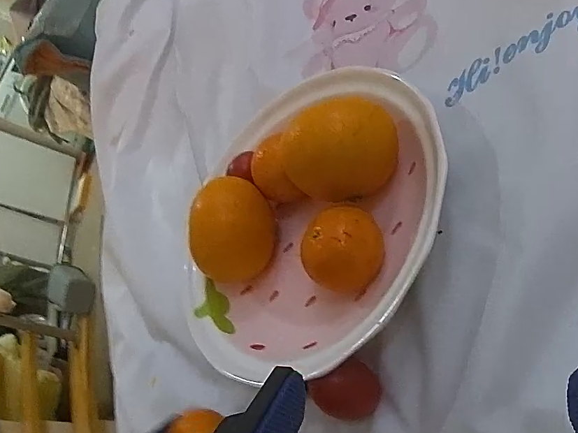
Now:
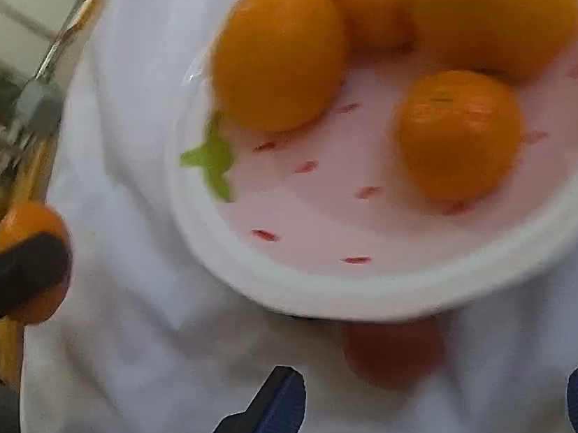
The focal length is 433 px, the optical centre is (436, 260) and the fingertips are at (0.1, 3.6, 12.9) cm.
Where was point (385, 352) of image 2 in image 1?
[344, 396]
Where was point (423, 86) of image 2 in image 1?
[311, 227]
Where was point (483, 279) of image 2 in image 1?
[368, 330]
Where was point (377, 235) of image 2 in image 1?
[319, 327]
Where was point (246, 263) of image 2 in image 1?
[251, 367]
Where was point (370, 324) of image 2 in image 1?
[319, 378]
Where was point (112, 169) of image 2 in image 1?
[154, 331]
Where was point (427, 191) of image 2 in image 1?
[337, 291]
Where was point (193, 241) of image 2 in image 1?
[215, 363]
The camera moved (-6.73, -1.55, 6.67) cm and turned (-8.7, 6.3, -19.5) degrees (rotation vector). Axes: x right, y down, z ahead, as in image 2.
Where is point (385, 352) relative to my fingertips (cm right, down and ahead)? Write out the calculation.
In image 1: (344, 396)
Lens distortion: too large to triangulate
Depth ~ 12.8 cm
Right of the camera = (x - centre x) * depth / focal length = (385 - 436) * 12.8 / 433 = -1.5 cm
Down from the camera = (y - centre y) * depth / focal length = (352 - 260) * 12.8 / 433 = 2.7 cm
Offset = (right, down, depth) - fingertips = (-1.5, 2.7, 12.8) - (0.1, 3.6, 12.9) = (-1.6, -0.9, -0.1) cm
Is that point where the fingertips would close? yes
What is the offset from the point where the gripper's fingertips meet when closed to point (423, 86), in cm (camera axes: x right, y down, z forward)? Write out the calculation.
In image 1: (311, 227)
Lens distortion: small
Corrected for the turn = (311, 227) rotated by (8.7, -6.3, 19.5) degrees = (285, 107)
Parallax in x = 285 - 423 = -138 px
Pixels from centre = 285 - 436 = -151 px
Depth = (focal length * move right - pixels from centre * move ahead) / parallax = (433 * (-6.73) - (-151) * 6.67) / (-138) = (-2914.09 - (-1007.17)) / (-138) = -1906.92 / (-138) = 13.8 cm
Right of the camera ~ -0.4 cm
Down from the camera ~ -5.9 cm
Offset = (right, down, depth) - fingertips = (-0.4, -5.9, 13.8) - (0.1, 3.6, 12.9) = (-0.5, -9.5, 0.9) cm
Is that point where the fingertips would close? no
